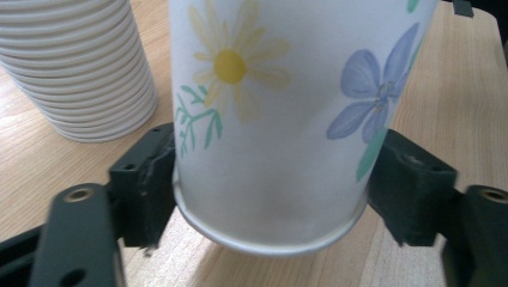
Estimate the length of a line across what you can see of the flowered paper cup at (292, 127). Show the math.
True size: about 5.6 cm
Endpoints: (175, 127), (387, 127)
Size in the image = 387 - 175 = 212 px
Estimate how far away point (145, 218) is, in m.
0.073
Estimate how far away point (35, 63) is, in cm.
12.4
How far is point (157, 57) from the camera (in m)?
0.231
